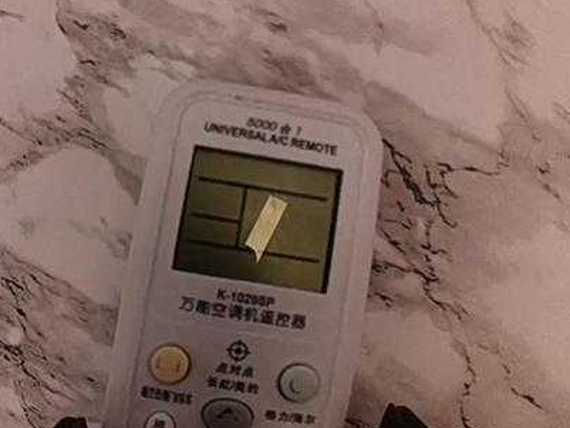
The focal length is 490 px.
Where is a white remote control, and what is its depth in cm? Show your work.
Location: (240, 327)
Opposite edges: (121, 304), (360, 339)
Size in pixels = √((360 - 121)² + (339 - 304)²) = 242 px
Actual size ≈ 4.8 cm
Depth = focal length × actual size / size in pixels = 490 × 4.8 / 242 = 9.7 cm
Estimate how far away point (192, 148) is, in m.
0.099
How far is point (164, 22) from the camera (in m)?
0.127
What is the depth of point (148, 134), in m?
0.121
